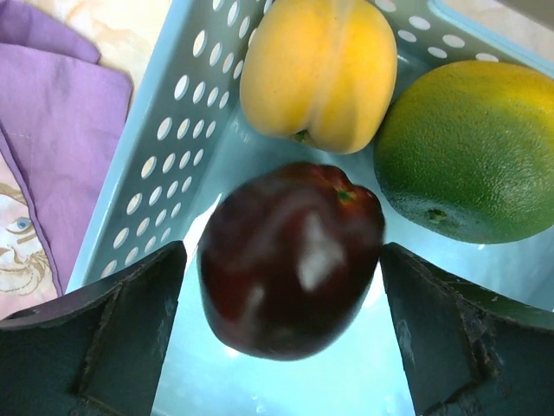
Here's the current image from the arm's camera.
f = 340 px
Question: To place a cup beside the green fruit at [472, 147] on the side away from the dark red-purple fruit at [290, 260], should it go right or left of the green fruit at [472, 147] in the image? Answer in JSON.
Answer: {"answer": "right"}

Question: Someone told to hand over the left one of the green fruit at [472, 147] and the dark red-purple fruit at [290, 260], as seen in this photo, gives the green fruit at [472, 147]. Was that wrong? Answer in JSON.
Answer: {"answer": "yes"}

